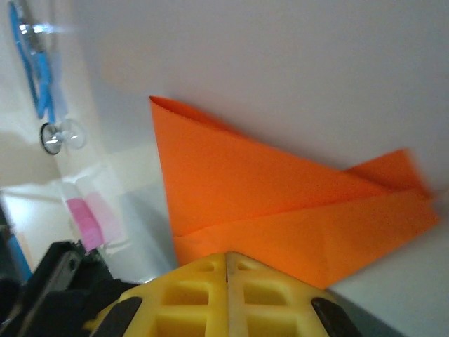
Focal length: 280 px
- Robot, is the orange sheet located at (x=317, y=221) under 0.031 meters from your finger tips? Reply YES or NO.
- NO
